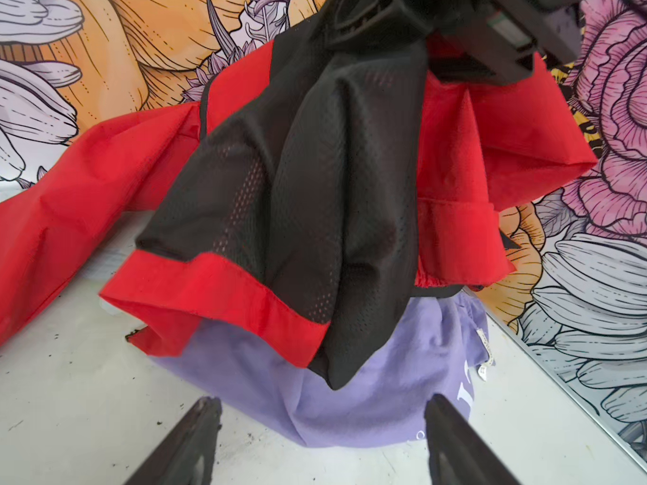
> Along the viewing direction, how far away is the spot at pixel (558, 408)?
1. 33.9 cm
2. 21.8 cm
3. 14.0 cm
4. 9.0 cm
1.
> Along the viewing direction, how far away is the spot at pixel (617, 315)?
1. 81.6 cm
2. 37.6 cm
2.
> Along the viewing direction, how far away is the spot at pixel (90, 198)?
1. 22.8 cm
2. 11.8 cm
1.
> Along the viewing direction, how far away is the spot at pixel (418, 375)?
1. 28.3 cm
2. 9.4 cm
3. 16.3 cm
1.
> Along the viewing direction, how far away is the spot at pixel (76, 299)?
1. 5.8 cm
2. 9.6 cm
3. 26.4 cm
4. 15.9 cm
3.
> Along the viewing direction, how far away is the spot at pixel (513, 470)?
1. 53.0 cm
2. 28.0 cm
2.
